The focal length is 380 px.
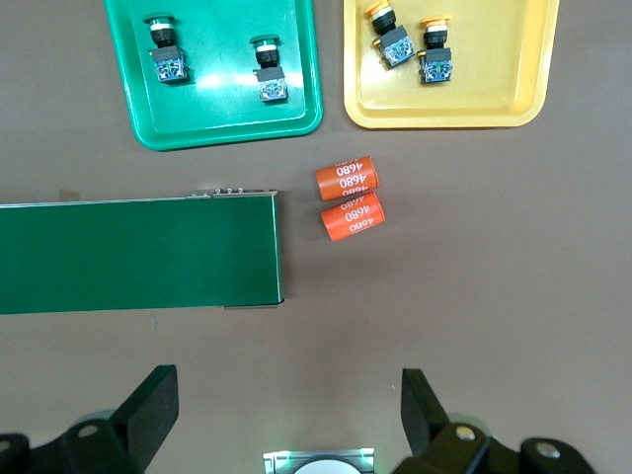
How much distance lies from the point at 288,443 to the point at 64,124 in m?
0.623

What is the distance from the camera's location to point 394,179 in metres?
0.553

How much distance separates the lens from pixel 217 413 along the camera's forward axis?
657 millimetres

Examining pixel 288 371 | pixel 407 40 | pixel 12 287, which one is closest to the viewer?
pixel 407 40

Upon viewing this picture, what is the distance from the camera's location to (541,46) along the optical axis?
48.9 centimetres

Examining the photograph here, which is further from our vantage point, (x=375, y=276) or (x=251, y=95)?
(x=375, y=276)

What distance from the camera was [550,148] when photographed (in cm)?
54.3

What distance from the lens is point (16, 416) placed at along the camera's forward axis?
65.1cm

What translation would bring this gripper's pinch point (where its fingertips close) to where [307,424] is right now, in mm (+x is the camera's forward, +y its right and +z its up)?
(503, -8, -266)

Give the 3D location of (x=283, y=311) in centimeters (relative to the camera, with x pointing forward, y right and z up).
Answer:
(60.7, -5.5, -11.6)

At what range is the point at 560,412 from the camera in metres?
0.669

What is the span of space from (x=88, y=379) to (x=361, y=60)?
661mm

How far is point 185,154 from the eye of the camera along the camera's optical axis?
0.538m

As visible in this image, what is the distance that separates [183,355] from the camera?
0.625 meters

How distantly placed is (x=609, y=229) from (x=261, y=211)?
0.525 meters

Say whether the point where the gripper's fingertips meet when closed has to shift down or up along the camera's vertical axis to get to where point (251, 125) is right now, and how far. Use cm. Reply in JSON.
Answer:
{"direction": "up", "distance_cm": 21.5}

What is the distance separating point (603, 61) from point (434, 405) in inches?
23.65

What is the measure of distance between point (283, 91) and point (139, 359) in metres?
0.482

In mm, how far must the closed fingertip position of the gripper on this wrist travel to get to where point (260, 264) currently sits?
356

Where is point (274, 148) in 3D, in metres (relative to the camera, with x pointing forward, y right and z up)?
(0.538, -0.063, 0.127)

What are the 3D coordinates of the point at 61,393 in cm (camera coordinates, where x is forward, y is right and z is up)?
(64.1, -43.5, -26.3)

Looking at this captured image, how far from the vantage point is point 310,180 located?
55.2 cm

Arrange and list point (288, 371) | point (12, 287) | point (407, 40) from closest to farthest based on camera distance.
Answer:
1. point (407, 40)
2. point (12, 287)
3. point (288, 371)

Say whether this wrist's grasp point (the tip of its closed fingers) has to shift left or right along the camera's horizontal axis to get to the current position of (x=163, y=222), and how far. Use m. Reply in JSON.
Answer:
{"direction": "left", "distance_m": 0.189}

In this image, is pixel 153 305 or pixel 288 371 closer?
pixel 153 305

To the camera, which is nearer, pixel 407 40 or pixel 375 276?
pixel 407 40

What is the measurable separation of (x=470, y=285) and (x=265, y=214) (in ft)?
1.122
